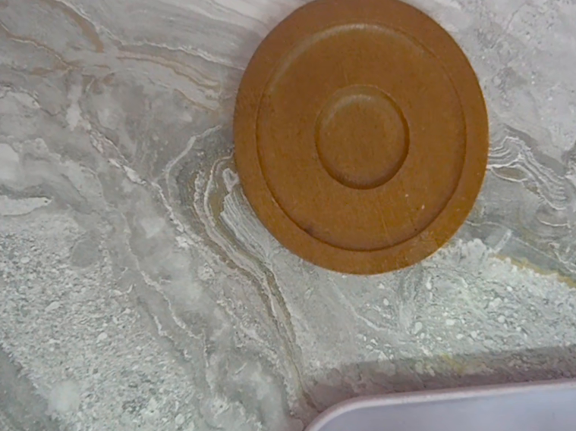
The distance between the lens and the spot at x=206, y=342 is 215 mm.
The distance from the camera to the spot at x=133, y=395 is 212 mm.
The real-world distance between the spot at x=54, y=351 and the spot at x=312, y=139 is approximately 132 mm.
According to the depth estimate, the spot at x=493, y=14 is 231 mm from the camera.
